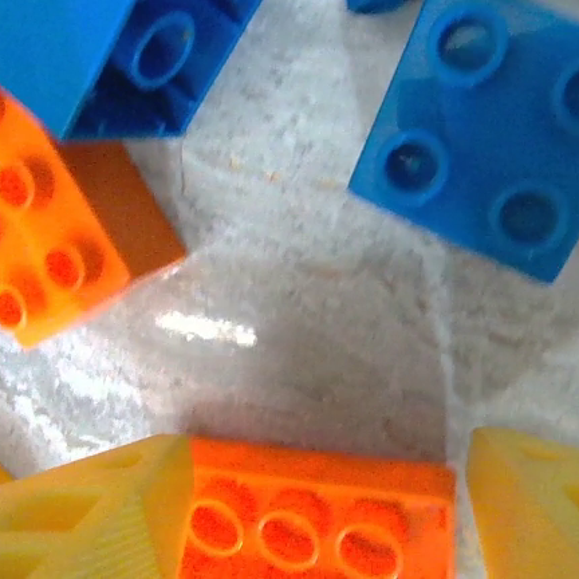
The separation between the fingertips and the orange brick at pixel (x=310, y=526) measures 1.6 centimeters.
